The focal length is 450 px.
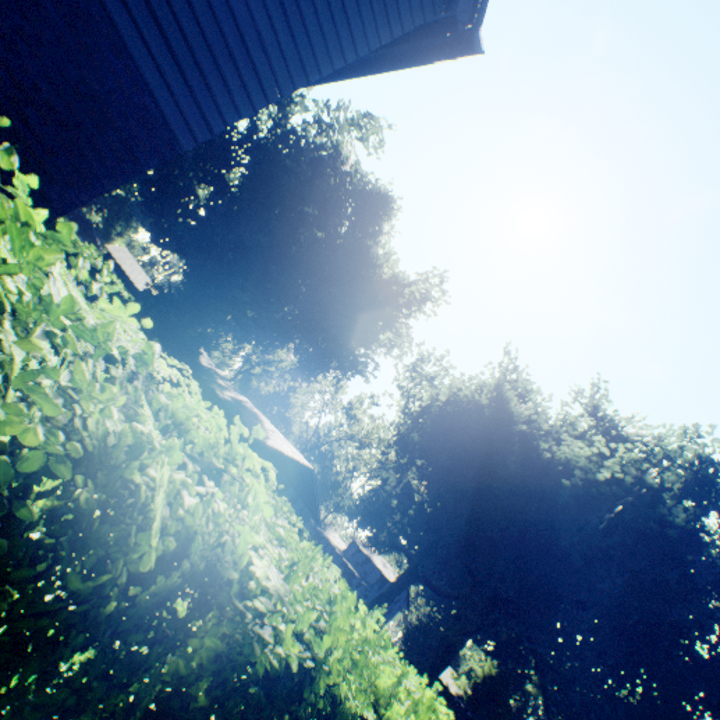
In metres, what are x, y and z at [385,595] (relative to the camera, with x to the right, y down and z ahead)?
(3.31, 32.22, 60.46)

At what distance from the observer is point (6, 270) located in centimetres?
99

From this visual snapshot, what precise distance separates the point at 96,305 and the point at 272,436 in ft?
112

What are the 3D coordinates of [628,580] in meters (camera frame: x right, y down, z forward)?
(13.49, 11.12, 22.90)

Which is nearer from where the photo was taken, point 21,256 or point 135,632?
point 21,256

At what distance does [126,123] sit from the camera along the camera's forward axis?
12.3 ft

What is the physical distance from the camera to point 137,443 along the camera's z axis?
1.40 meters

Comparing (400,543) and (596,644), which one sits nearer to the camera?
(596,644)

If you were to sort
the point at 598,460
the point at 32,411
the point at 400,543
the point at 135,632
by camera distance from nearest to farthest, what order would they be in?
the point at 32,411 < the point at 135,632 < the point at 598,460 < the point at 400,543

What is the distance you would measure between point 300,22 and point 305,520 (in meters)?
37.7

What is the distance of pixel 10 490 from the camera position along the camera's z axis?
3.74 ft

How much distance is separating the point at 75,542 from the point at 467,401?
92.9 feet

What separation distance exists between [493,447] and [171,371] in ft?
92.4

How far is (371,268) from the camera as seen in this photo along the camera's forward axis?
35867mm

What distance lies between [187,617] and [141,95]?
13.3 feet

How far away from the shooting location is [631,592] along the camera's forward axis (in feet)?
76.1

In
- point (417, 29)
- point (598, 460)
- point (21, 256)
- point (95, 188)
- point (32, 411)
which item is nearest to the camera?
point (21, 256)

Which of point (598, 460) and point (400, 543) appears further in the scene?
point (400, 543)

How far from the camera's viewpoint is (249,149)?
3458 centimetres

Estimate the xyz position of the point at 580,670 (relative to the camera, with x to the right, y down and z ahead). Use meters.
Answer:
(13.90, 19.74, 28.56)

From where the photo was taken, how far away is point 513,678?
60.3 metres

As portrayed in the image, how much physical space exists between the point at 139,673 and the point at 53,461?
41.5 inches

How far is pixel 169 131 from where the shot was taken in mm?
3967
